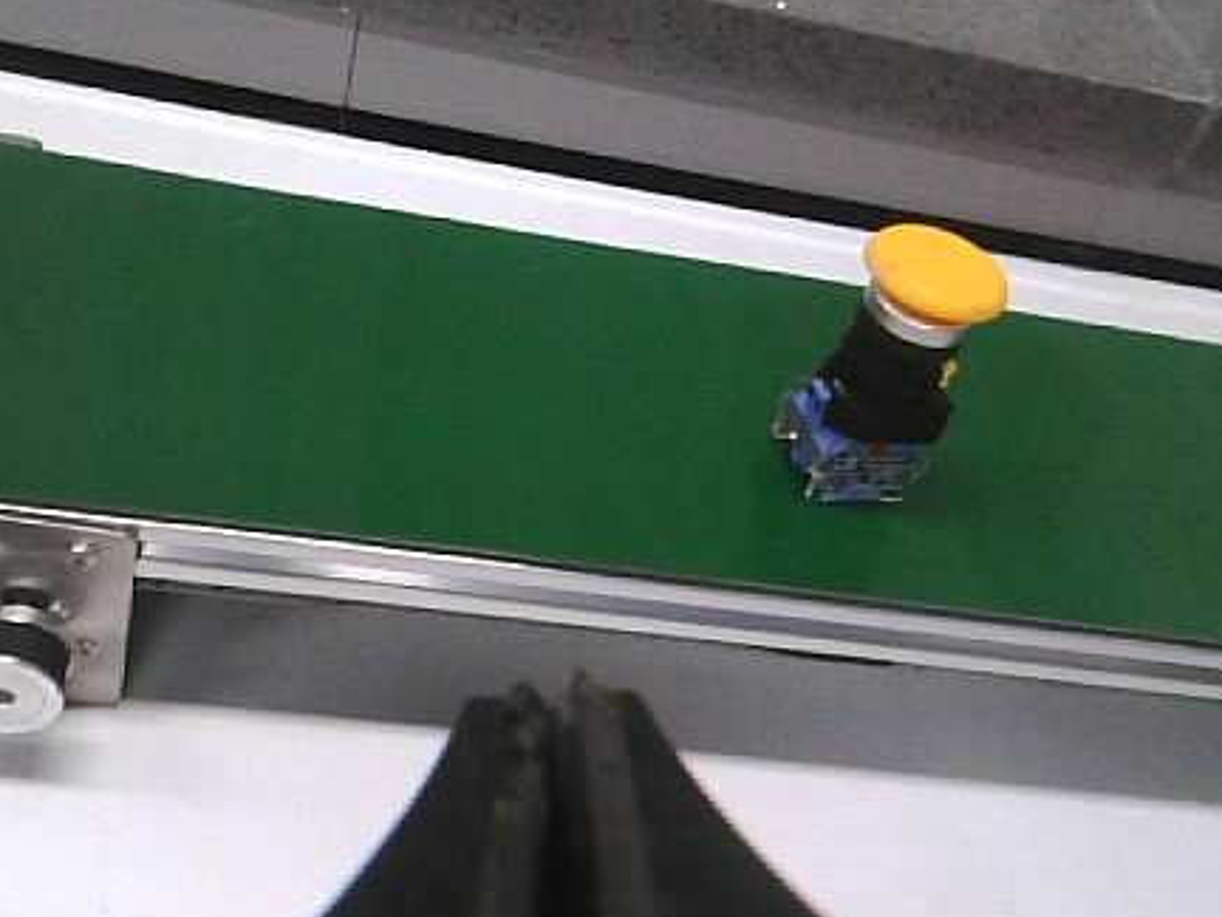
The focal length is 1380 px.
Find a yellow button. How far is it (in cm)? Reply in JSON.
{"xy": [932, 273], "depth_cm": 35.4}
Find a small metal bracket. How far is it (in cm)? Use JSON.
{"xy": [21, 564], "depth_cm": 33.4}
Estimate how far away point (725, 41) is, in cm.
58.4
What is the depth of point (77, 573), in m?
0.337
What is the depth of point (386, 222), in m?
0.445
